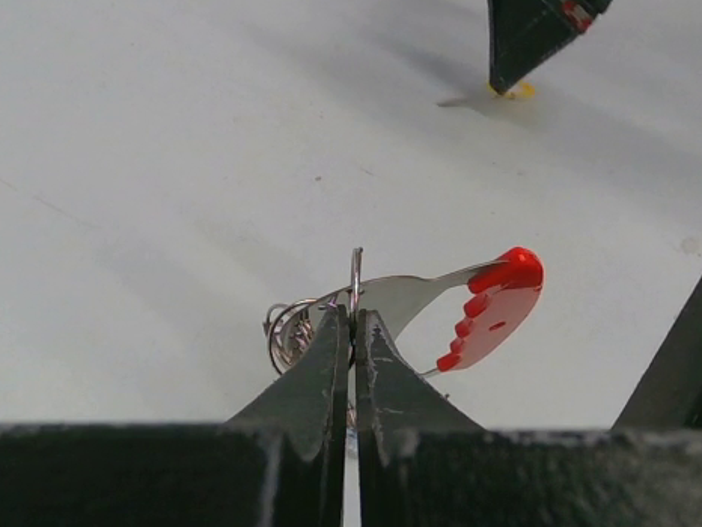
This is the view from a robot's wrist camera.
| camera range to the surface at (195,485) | 0.03 m |
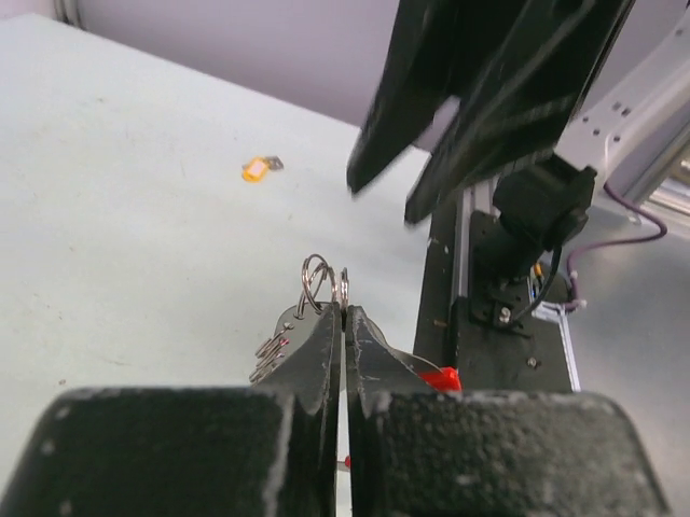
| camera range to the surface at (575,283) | 0.51 m |
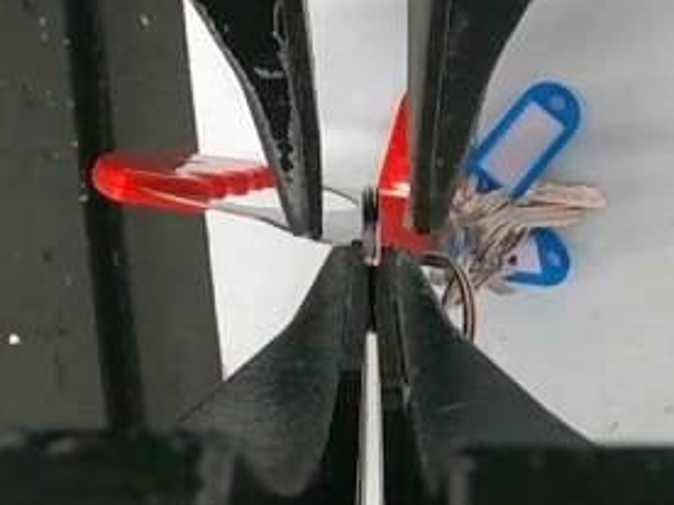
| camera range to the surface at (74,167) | 0.35 m |
